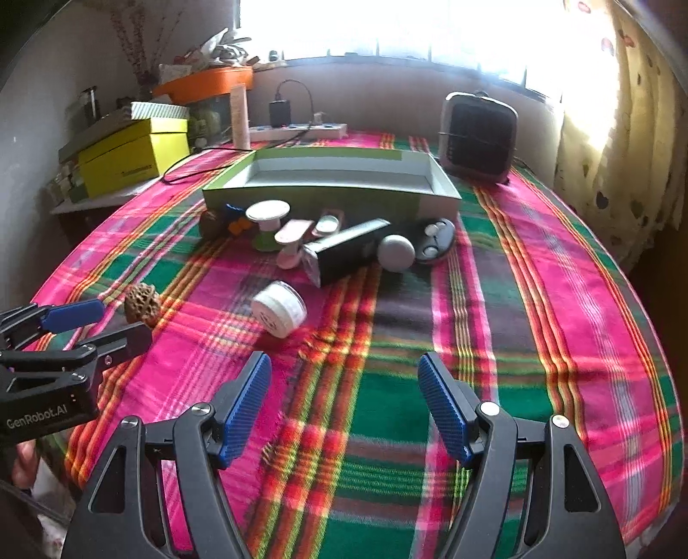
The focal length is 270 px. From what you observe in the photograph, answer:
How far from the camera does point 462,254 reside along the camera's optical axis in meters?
0.204

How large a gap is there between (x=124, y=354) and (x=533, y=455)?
0.587 ft

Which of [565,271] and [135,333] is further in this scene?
[565,271]

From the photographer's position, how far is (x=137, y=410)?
10.4 centimetres

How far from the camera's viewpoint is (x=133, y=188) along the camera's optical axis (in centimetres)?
37.9

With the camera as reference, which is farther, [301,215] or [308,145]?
[308,145]

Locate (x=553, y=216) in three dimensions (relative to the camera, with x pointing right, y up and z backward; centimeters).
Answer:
(30.8, 10.4, -28.2)

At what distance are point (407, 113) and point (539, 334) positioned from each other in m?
0.665

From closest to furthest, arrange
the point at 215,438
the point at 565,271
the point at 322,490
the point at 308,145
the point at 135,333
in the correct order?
the point at 215,438 → the point at 322,490 → the point at 135,333 → the point at 565,271 → the point at 308,145

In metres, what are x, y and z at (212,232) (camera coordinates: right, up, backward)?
(-0.116, 0.050, -0.215)

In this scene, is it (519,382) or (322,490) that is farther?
(519,382)

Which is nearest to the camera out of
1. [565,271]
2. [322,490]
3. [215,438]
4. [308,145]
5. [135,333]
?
[215,438]

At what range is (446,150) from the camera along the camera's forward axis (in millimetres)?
335

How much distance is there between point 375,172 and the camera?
1.081 feet

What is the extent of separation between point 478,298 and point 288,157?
30.1 cm

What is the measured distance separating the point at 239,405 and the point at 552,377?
0.169 meters

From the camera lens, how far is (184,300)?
166 millimetres

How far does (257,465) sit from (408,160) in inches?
14.04

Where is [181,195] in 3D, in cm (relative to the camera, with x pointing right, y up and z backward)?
(-22.7, 13.2, -31.0)

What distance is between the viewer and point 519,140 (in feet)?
1.734

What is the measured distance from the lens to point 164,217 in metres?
0.263

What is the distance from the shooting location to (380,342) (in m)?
0.144

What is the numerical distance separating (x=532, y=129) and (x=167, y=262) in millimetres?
861
